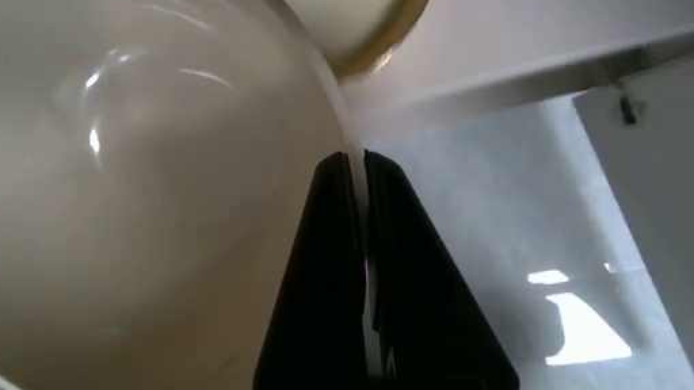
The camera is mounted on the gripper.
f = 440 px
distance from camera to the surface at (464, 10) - 22.1 centimeters
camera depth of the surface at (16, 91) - 14.7 centimeters
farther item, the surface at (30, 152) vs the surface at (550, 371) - The surface at (550, 371)
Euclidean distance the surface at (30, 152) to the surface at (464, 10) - 20.3 centimeters
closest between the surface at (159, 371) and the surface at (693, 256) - The surface at (159, 371)
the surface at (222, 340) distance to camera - 15.0 centimeters
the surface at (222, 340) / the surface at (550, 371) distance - 63.5 centimeters
